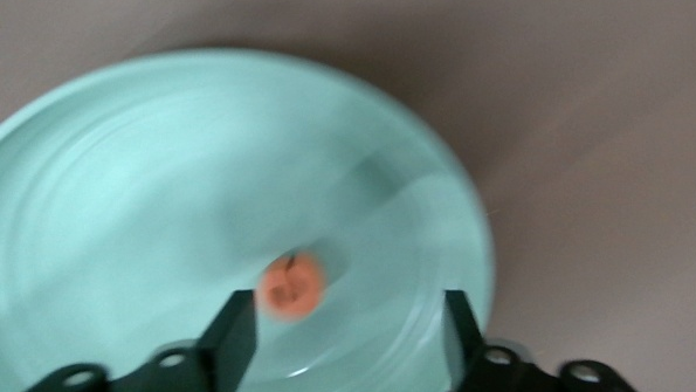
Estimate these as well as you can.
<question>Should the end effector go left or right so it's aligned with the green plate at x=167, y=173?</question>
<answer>left</answer>
